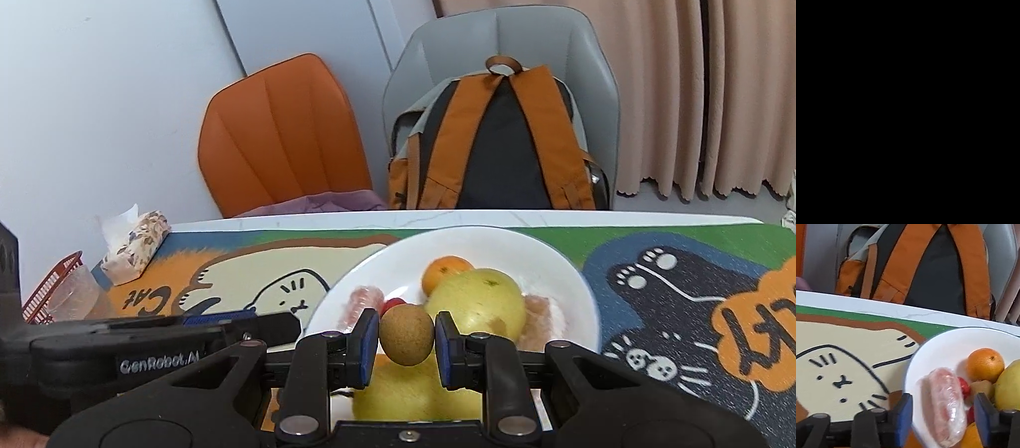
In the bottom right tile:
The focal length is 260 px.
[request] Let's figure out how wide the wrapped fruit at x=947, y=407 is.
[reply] That'd be about 2.9 cm.
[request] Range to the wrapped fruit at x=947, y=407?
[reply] Around 21.9 cm.
